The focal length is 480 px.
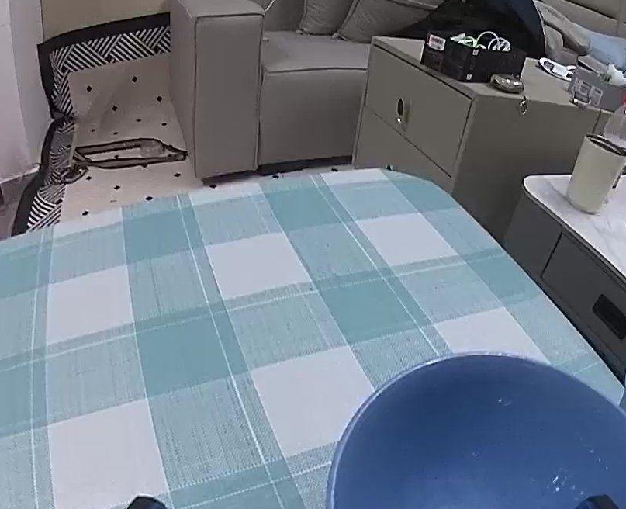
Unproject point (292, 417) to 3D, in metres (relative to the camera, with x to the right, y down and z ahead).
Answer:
(-0.015, 0.105, 0.297)

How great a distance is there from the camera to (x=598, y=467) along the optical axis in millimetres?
196

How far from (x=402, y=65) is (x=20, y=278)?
86.7cm

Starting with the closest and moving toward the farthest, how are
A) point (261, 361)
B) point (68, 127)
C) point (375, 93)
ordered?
point (261, 361) → point (375, 93) → point (68, 127)

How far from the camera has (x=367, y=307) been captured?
1.257 ft

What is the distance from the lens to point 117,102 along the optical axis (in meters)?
1.842

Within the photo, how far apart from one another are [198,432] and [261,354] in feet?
0.254

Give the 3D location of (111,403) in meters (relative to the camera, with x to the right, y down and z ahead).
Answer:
(-0.142, 0.095, 0.297)

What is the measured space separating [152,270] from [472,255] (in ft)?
0.989

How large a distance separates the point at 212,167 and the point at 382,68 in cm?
57.7

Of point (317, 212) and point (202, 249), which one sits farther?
point (317, 212)

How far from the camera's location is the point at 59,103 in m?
1.712

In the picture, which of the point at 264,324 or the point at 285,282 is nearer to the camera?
the point at 264,324

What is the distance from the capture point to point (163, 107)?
190.3 centimetres

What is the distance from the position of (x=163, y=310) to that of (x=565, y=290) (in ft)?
2.185

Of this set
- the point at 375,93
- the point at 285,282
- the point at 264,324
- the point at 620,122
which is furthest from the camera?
the point at 375,93

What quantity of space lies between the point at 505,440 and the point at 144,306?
28.8cm

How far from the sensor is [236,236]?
452mm

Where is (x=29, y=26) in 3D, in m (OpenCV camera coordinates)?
(-0.985, -0.846, 1.307)

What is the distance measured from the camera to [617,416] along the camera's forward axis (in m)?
0.196

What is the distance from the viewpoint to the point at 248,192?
51.6 centimetres

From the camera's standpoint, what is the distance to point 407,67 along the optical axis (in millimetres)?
970

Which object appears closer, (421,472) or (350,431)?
(350,431)
